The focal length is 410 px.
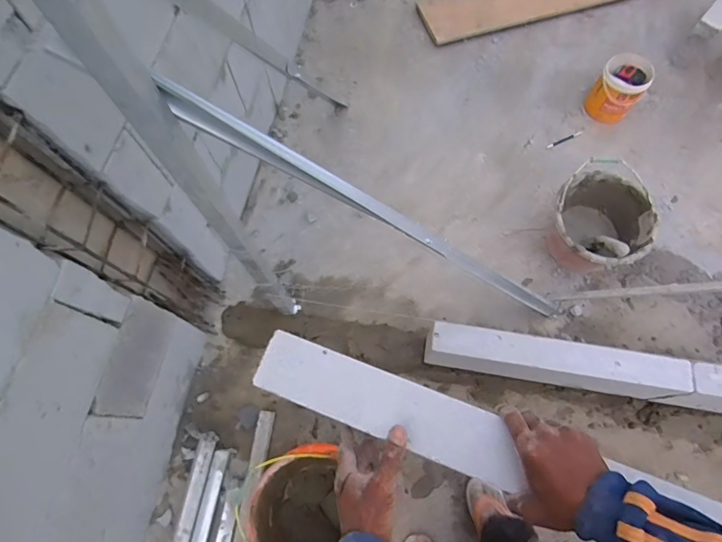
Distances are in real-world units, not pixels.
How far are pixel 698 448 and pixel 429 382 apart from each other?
755mm

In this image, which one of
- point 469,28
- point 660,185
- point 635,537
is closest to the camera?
point 635,537

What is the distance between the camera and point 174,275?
1.119m

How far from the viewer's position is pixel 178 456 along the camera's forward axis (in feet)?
3.791

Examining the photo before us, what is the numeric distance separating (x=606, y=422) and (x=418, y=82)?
4.403ft

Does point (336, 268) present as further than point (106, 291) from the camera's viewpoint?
Yes

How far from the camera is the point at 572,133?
155.4cm

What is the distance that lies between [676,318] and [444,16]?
144.4 centimetres

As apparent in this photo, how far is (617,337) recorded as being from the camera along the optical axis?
49.82 inches

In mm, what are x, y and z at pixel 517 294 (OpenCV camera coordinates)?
(409, 60, 1082)

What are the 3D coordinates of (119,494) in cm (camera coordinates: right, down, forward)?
(-55.3, 51.4, 95.2)

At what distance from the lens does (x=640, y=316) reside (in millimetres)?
1272

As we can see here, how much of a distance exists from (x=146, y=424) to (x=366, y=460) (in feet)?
2.383

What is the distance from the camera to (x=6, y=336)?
1.988ft

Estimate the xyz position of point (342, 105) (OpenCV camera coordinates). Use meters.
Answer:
(-0.069, -0.628, 1.570)

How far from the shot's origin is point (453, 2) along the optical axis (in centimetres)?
177.7

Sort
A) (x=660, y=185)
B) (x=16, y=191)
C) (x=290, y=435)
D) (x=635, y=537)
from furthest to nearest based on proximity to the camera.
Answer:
(x=660, y=185), (x=290, y=435), (x=16, y=191), (x=635, y=537)

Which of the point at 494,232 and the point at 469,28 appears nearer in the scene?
the point at 494,232

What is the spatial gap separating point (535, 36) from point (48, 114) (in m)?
1.828

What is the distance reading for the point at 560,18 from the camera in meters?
1.819

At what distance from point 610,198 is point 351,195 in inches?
37.96

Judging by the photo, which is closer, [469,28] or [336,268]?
[336,268]

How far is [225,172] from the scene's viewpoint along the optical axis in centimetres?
125.5
